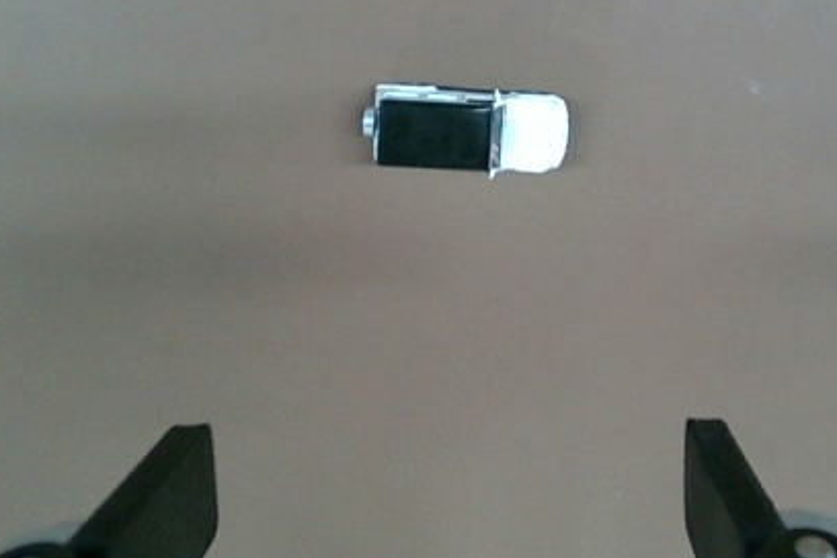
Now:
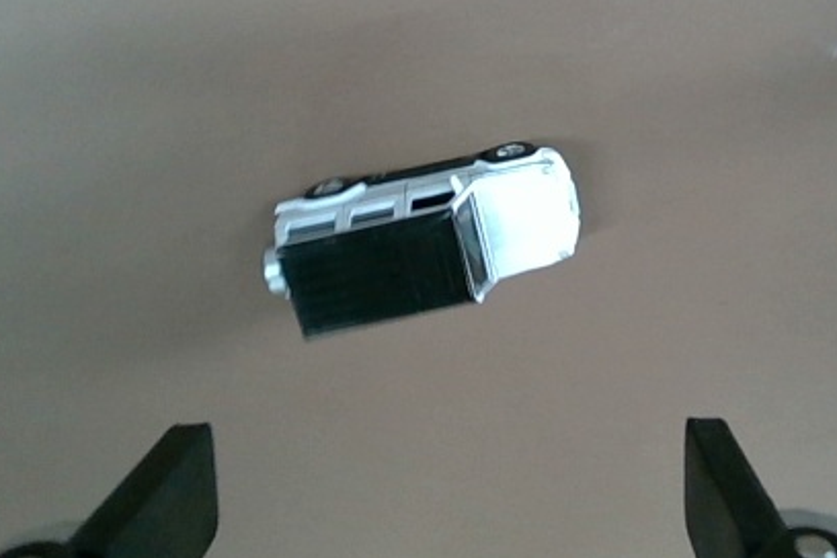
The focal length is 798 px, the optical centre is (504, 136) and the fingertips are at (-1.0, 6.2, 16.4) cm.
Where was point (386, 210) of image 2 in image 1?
[451, 99]
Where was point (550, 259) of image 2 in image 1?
[541, 169]
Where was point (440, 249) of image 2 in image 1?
[478, 130]
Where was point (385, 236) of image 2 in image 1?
[448, 111]
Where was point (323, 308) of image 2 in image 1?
[395, 148]
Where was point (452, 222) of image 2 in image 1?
[490, 115]
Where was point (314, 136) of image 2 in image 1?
[409, 53]
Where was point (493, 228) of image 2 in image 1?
[511, 133]
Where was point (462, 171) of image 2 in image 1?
[500, 95]
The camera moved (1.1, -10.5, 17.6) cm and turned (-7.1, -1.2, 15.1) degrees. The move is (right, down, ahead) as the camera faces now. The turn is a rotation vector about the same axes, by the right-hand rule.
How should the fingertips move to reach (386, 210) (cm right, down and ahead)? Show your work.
In image 1: (451, 99)
Lens distortion: small
Corrected for the turn = (451, 99) rotated by (7.1, 1.2, -15.1) degrees = (446, 13)
Shift in y = 13 - 210 = -197 px
Pixels from centre = 13 - 136 = -123 px
Depth = (focal length * move down - pixels from centre * move ahead) / shift = (798 * (-10.5) - (-123) * 17.6) / (-197) = (-8379 - (-2164.8)) / (-197) = -6214.2 / (-197) = 31.5 cm
Right of the camera = (x - centre x) * depth / focal length = (386 - 504) * 31.5 / 798 = -4.7 cm
Down from the camera = (y - centre y) * depth / focal length = (210 - 136) * 31.5 / 798 = 2.9 cm
From the fingertips = (right, down, depth) - fingertips = (-4.7, 2.9, 31.5) - (-1.0, 6.2, 16.4) = (-3.7, -3.3, 15.1) cm
Between the fingers? no
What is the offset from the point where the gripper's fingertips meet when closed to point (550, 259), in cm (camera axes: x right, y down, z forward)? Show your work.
In image 1: (541, 169)
Lens distortion: small
Corrected for the turn = (541, 169) rotated by (7.1, 1.2, -15.1) degrees = (552, 58)
Shift in y = 58 - 259 = -201 px
Pixels from centre = 58 - 136 = -78 px
Depth = (focal length * move down - pixels from centre * move ahead) / shift = (798 * (-10.5) - (-78) * 17.6) / (-201) = (-8379 - (-1372.8)) / (-201) = -7006.2 / (-201) = 34.9 cm
Right of the camera = (x - centre x) * depth / focal length = (550 - 504) * 34.9 / 798 = 2.0 cm
Down from the camera = (y - centre y) * depth / focal length = (259 - 136) * 34.9 / 798 = 5.4 cm
From the fingertips = (right, down, depth) - fingertips = (2.0, 5.4, 34.9) - (-1.0, 6.2, 16.4) = (3.0, -0.8, 18.5) cm
Between the fingers? no
